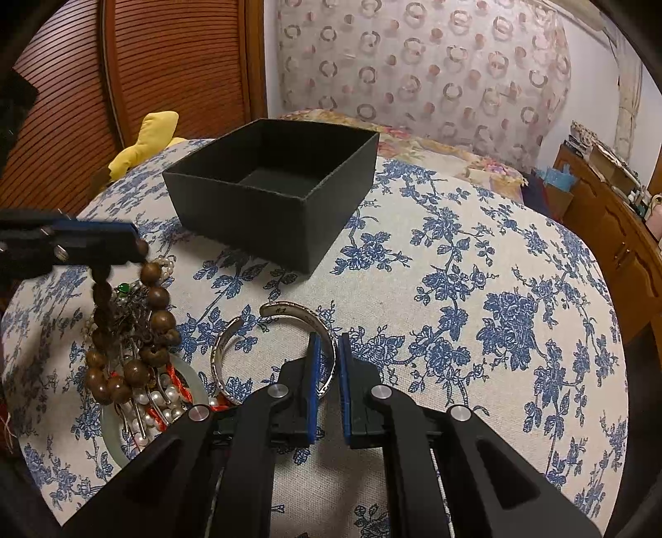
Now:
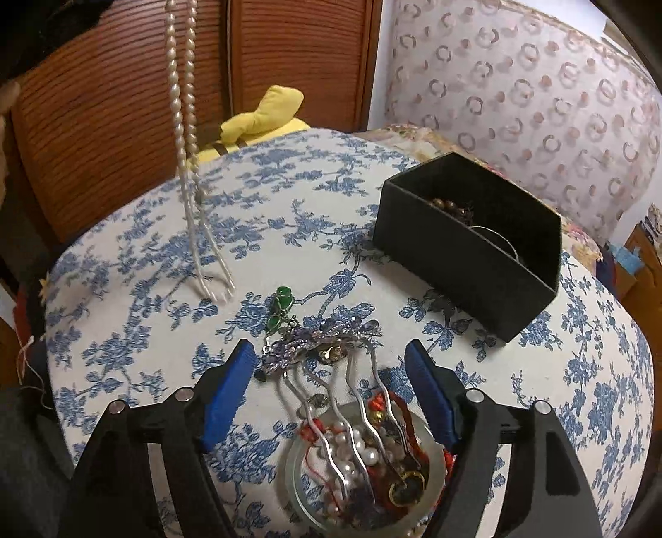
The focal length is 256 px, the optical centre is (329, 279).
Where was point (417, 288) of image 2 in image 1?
[214, 251]
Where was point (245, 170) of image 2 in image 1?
[112, 202]
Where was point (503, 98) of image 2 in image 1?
[395, 61]
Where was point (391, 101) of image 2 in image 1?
[286, 93]
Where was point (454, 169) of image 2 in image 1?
[264, 134]
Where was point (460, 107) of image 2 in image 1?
[354, 81]
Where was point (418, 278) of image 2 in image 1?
[217, 242]
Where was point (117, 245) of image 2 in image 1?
[33, 293]
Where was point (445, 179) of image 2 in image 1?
[259, 147]
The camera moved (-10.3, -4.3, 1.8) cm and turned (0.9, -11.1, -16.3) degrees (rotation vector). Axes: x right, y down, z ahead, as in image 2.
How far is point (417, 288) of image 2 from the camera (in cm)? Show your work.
In image 1: (214, 251)
Lens distortion: too large to triangulate
Estimated depth ≈ 17.1 cm
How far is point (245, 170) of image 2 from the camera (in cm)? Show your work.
In image 1: (112, 202)
Lens distortion: too large to triangulate
Estimated depth ≈ 27.6 cm
